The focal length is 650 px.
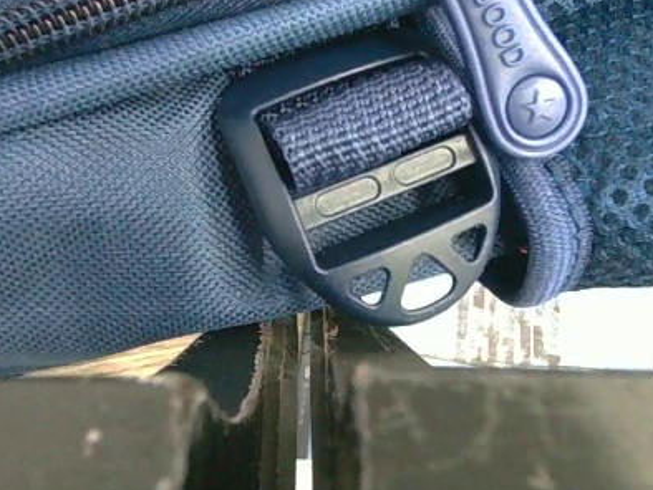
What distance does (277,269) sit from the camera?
3.63 inches

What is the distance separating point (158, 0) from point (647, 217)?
6.9 cm

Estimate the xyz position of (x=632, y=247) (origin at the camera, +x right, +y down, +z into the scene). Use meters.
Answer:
(0.042, 0.000, 0.090)

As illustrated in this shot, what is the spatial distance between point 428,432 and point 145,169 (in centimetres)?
6.0

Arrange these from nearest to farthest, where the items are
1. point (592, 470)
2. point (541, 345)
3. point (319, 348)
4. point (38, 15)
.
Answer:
point (592, 470) < point (38, 15) < point (319, 348) < point (541, 345)

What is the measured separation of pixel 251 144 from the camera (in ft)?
0.26

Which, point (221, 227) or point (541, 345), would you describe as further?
point (541, 345)

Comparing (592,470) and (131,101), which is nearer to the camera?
(592,470)

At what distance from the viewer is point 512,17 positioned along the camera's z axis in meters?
0.08

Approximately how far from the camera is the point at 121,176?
8.2 centimetres

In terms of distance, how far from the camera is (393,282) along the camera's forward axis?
3.48 inches

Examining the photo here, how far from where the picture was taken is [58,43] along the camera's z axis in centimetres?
7.7

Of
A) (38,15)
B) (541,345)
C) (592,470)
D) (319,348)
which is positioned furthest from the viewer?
(541,345)

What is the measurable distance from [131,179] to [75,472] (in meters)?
0.06

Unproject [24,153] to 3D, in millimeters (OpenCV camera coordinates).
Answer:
(-38, -12, 80)

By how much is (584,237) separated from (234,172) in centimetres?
4.8

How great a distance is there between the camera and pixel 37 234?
83 mm

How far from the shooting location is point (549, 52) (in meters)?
0.08

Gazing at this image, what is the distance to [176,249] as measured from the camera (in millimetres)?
87

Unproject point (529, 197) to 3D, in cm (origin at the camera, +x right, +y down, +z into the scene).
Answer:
(2.7, -0.6, 8.6)

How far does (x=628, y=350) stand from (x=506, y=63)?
216 mm

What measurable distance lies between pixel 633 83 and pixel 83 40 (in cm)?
7.5
